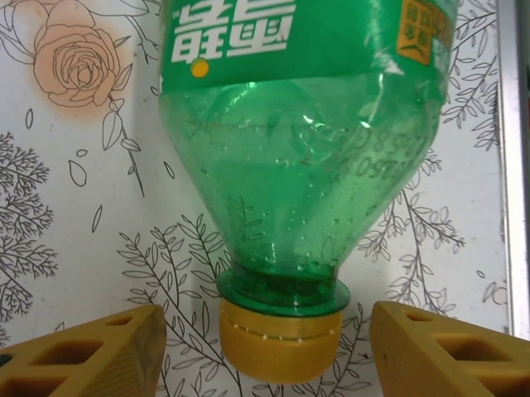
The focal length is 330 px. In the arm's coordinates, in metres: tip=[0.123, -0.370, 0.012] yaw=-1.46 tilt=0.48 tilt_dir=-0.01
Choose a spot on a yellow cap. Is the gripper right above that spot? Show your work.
Yellow cap: at (280, 343)
Spot straight below the gripper: (268, 319)
Offset right in the picture ≈ 0.001 m
Offset up in the picture ≈ 0.003 m
Picture right, in the arm's axes = (cos(yaw), sin(yaw)) = (cos(-1.46), sin(-1.46)) = (0.111, -0.994)
Picture up, in the arm's axes = (-sin(yaw), cos(yaw)) = (0.994, 0.111)
Move = offset right * picture right + offset up * picture up = 0.001 * (0.111, -0.994) + 0.003 * (0.994, 0.111) = (0.003, -0.001) m
Goal = tip + move = (0.123, -0.370) + (0.003, -0.001) = (0.126, -0.371) m
Length of the move = sqrt(0.003^2 + (-0.001)^2) = 0.003 m
Lined up (within 0.02 m)? 0.003 < 0.02, so yes
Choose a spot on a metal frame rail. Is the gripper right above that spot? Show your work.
Metal frame rail: at (513, 166)
Spot straight below the gripper: (268, 319)
Offset right in the picture ≈ 0.081 m
Offset up in the picture ≈ 0.044 m
Picture right, in the arm's axes = (cos(yaw), sin(yaw)) = (cos(-1.46), sin(-1.46)) = (0.111, -0.994)
Picture up, in the arm's axes = (-sin(yaw), cos(yaw)) = (0.994, 0.111)
Move = offset right * picture right + offset up * picture up = 0.081 * (0.111, -0.994) + 0.044 * (0.994, 0.111) = (0.053, -0.076) m
Goal = tip + move = (0.123, -0.370) + (0.053, -0.076) = (0.176, -0.446) m
Length of the move = sqrt(0.053^2 + (-0.076)^2) = 0.093 m
Lined up (within 0.02 m)? 0.093 >= 0.02, so no
